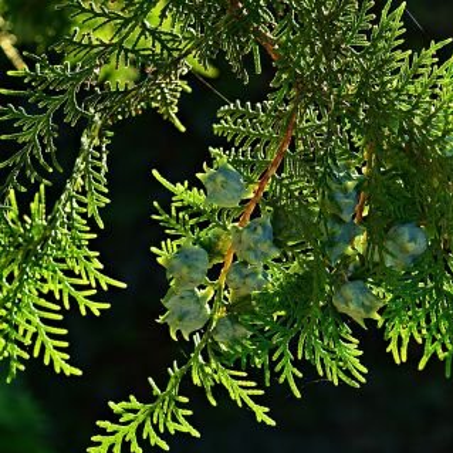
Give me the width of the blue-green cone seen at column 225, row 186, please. About 1.4 centimetres
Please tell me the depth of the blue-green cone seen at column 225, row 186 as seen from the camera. About 53.7 centimetres
